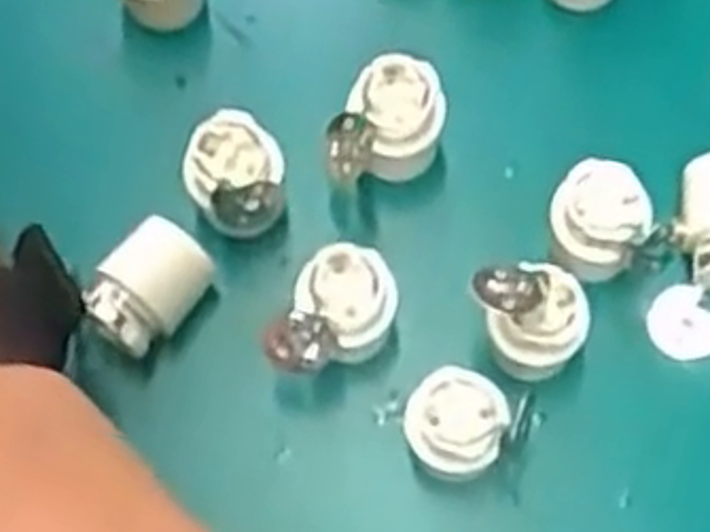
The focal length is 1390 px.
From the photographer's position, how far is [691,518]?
298mm

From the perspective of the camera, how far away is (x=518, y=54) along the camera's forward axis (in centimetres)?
34.4

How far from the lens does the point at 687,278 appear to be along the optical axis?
1.032ft

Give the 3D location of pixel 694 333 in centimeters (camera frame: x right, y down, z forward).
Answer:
(7.6, 1.5, 31.0)

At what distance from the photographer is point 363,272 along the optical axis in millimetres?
294

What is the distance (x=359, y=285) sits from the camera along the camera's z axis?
0.294m

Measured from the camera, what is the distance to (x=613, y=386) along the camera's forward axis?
31.0 cm

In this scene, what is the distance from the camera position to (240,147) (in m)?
0.306

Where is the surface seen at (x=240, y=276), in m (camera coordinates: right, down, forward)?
(-0.026, 0.003, 0.323)

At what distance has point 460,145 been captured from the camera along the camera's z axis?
0.337 m

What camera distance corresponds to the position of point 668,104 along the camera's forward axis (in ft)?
1.094

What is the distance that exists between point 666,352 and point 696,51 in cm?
7.6

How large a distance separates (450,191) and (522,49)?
0.040 m

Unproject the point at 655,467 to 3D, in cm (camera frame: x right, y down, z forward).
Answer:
(6.6, 4.4, 30.2)

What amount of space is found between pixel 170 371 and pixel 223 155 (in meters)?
0.053
